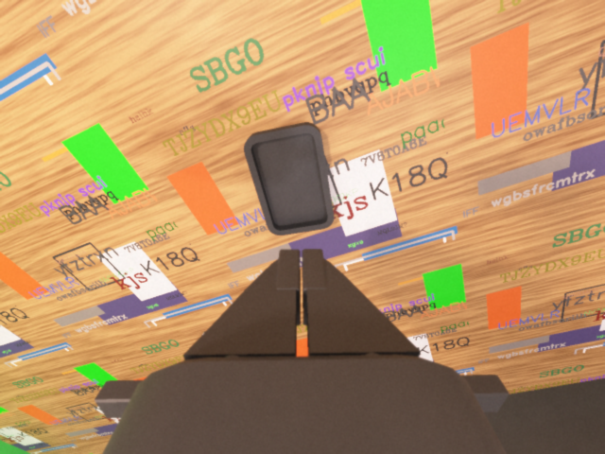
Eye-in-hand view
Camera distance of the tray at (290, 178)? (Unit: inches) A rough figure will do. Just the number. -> 9
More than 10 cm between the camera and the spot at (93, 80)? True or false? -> true
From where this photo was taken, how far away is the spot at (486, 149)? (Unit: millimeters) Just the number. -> 216
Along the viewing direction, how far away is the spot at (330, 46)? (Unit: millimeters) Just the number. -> 181
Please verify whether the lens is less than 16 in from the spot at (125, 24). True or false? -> true
